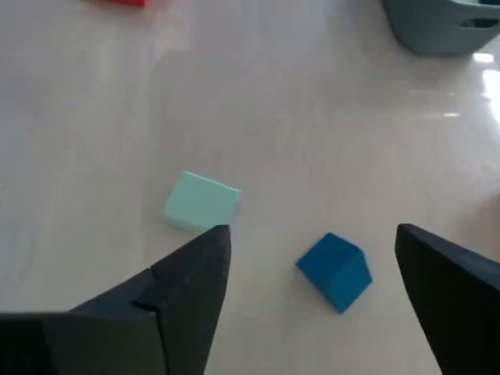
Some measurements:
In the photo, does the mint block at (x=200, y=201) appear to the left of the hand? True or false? true
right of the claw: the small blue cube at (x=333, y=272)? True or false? true
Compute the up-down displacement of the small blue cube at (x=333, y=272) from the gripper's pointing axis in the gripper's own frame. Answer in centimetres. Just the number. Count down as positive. 6.0
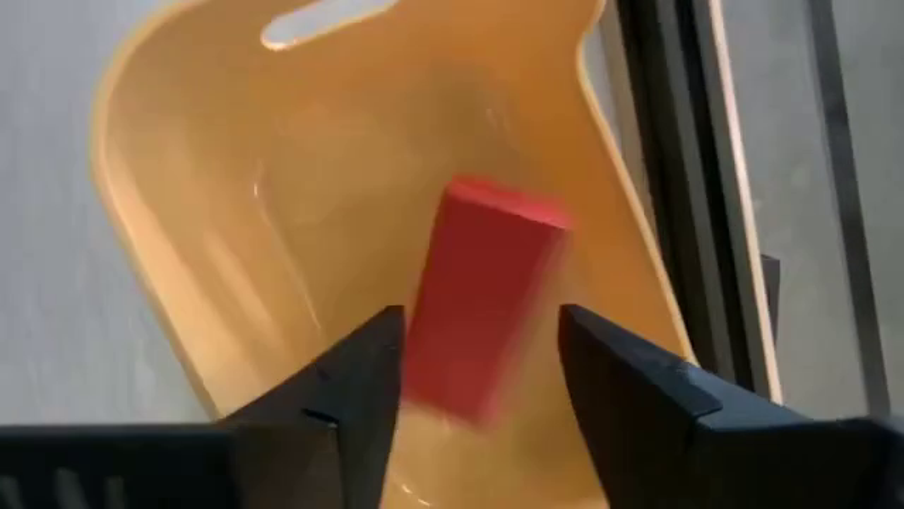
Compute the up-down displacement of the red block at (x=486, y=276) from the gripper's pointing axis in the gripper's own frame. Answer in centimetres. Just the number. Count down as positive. -0.9
